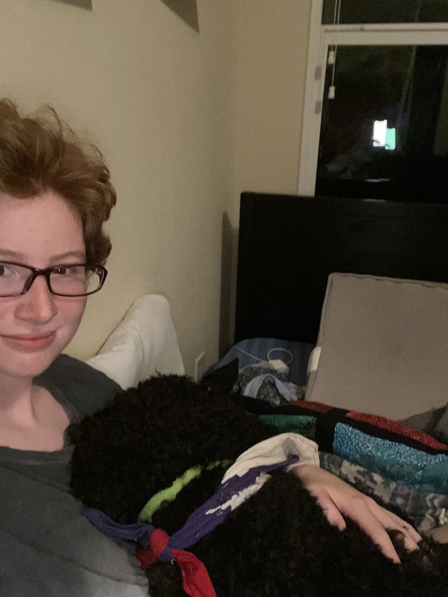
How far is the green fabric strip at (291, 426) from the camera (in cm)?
119.8
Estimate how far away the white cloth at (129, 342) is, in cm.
111.2
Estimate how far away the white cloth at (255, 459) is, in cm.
77.8
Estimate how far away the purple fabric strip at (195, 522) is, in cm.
62.9
